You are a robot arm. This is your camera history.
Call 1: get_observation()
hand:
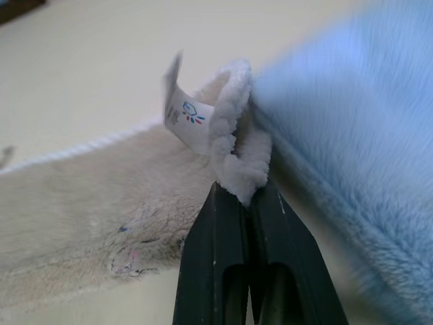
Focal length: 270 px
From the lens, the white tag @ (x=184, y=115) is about 4.1 in away.
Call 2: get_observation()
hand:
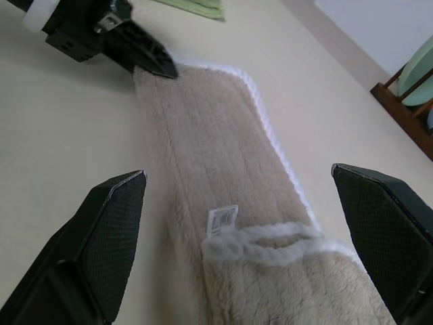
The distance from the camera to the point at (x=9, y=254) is 5.1 in.
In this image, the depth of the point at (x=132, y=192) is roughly 3.5 in.
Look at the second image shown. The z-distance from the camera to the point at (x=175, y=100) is 9.0 in.
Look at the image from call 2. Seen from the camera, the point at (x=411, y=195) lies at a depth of 2.7 in.
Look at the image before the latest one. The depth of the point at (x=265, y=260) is 2.4 in.
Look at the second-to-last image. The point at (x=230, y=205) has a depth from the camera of 2.7 in.
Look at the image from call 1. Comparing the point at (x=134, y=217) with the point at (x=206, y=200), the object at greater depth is the point at (x=134, y=217).
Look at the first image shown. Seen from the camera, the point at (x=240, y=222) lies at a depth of 2.6 in.
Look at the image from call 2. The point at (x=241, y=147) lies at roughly 8.9 in from the camera.
